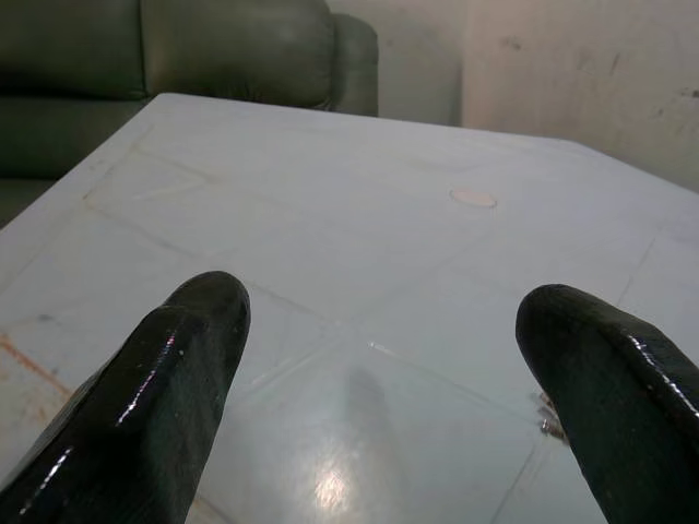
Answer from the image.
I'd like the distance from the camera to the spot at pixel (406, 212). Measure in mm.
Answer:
420 mm
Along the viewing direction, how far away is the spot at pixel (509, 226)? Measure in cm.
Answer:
42.4 cm
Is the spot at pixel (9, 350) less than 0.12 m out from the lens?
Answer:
no
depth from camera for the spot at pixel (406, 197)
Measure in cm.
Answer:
45.7 cm
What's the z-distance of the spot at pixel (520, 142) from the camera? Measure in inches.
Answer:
31.2 in
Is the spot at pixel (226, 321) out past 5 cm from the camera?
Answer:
yes
